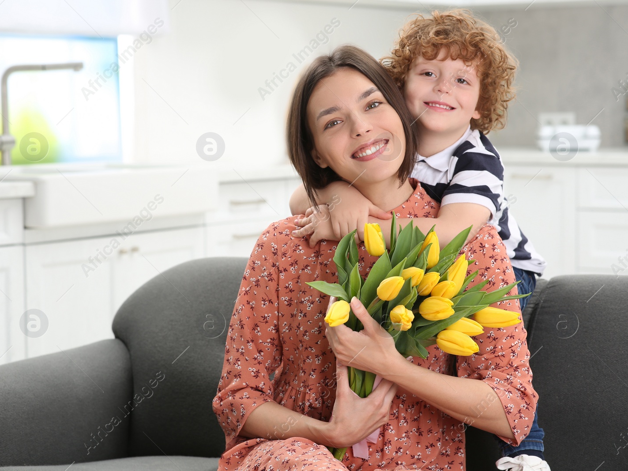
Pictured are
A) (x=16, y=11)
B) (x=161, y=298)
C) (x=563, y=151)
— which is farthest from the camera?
(x=563, y=151)

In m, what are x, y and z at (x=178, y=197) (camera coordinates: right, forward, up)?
(-0.54, 2.89, 0.15)

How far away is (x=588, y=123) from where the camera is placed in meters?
4.65

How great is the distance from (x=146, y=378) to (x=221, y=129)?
2.23 metres

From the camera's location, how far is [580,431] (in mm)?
1367

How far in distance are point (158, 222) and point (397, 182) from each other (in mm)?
1802

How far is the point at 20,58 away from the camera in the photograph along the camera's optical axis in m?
3.21

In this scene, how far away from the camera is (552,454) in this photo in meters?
1.38

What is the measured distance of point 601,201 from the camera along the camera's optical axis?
391 centimetres

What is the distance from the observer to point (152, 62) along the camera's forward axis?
347 cm

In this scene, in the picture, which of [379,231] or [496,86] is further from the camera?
[496,86]

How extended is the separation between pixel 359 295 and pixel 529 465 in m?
0.43

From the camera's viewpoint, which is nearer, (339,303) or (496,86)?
(339,303)

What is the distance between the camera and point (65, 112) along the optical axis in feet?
11.1

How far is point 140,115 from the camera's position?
11.4 ft

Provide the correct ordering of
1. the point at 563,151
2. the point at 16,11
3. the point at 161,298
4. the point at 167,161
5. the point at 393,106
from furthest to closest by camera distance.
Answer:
the point at 563,151 > the point at 167,161 > the point at 16,11 > the point at 161,298 > the point at 393,106

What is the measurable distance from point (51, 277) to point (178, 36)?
4.88 feet

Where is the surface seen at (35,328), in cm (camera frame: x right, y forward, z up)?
(-100, 257, -34)

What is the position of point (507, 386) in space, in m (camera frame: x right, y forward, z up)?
(0.31, 1.15, -0.24)

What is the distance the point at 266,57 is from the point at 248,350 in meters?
2.89

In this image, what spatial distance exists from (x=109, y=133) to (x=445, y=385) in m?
2.80

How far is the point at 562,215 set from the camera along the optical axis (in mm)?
4053

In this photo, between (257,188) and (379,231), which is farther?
(257,188)
